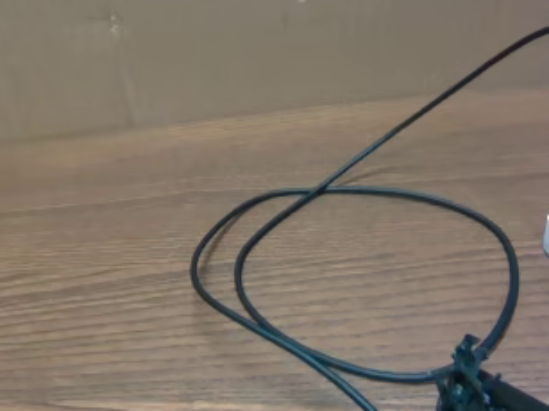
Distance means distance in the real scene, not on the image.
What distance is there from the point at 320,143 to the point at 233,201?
0.116 metres

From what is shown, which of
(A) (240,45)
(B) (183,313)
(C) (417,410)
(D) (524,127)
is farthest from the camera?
(A) (240,45)

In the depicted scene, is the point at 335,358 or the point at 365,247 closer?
the point at 335,358

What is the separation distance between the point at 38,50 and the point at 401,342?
0.475 metres

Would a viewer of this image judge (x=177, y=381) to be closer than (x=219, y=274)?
Yes

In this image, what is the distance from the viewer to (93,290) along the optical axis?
39.8 centimetres

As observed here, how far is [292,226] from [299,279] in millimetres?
60

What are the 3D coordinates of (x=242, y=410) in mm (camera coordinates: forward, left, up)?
(307, 18, -106)

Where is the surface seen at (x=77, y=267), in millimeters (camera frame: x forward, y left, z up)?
(424, 149, -47)

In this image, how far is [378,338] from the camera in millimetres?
344

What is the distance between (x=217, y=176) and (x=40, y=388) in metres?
0.253

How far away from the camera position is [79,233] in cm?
46.3

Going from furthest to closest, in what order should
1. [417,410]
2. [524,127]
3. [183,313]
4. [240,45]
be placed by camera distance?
1. [240,45]
2. [524,127]
3. [183,313]
4. [417,410]

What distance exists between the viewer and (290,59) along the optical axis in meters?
0.599

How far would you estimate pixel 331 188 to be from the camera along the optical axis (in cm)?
47.8

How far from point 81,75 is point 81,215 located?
0.642 ft

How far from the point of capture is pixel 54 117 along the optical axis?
2.066ft

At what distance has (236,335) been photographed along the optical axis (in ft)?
1.159

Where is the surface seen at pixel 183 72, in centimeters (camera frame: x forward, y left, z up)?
(60.5, 9.7, 14.1)

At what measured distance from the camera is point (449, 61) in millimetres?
600

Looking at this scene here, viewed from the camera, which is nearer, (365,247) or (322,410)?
(322,410)

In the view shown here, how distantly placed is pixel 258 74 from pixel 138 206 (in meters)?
0.205

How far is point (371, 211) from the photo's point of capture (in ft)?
1.471
